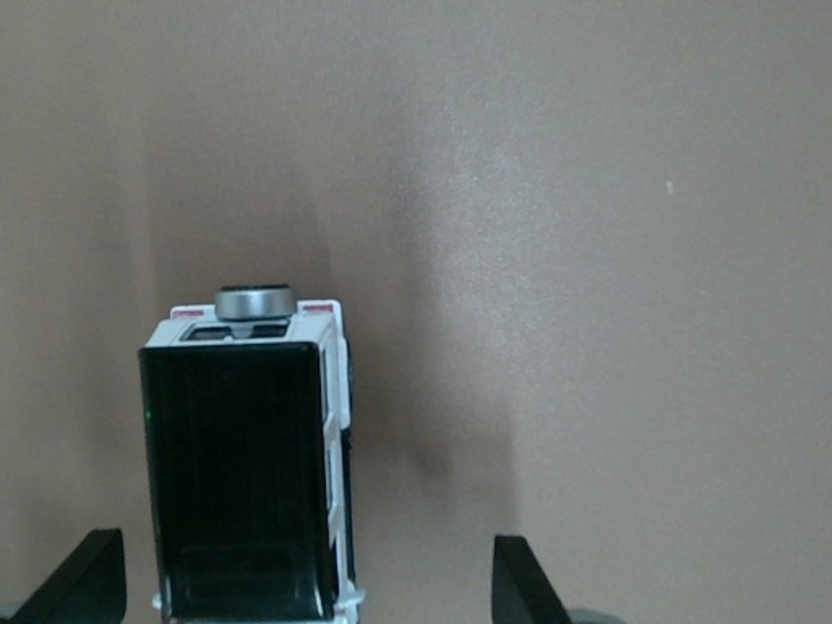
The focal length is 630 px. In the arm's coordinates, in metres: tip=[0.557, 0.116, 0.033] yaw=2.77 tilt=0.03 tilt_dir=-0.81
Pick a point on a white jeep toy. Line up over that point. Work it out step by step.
White jeep toy: pixel (250, 498)
Spot straight below the gripper: (314, 550)
Offset right in the image: about -0.011 m
Offset up in the image: about 0.023 m
Image right, in the arm's axes = (cos(yaw), sin(yaw)) = (cos(2.77), sin(2.77)) = (-0.932, 0.363)
Image up, in the arm's axes = (-sin(yaw), cos(yaw)) = (-0.363, -0.932)
Move = offset right * image right + offset up * image up = -0.011 * (-0.932, 0.363) + 0.023 * (-0.363, -0.932) = (0.002, -0.025) m
New position = tip + move = (0.557, 0.116) + (0.002, -0.025) = (0.559, 0.091) m
Distance to move = sqrt(0.002^2 + (-0.025)^2) = 0.025 m
Lined up to begin with (within 0.02 m)? 0.025 >= 0.02, so no
